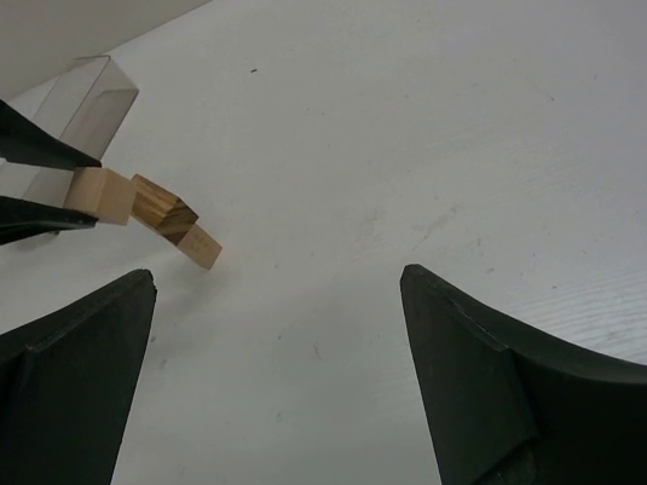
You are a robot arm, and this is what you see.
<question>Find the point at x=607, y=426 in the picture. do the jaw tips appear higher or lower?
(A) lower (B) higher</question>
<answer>B</answer>
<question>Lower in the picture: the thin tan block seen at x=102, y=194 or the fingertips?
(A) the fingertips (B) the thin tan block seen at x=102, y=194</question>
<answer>A</answer>
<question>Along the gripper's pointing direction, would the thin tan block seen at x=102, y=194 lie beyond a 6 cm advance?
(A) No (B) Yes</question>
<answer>B</answer>
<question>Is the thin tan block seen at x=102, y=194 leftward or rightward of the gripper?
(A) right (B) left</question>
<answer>B</answer>
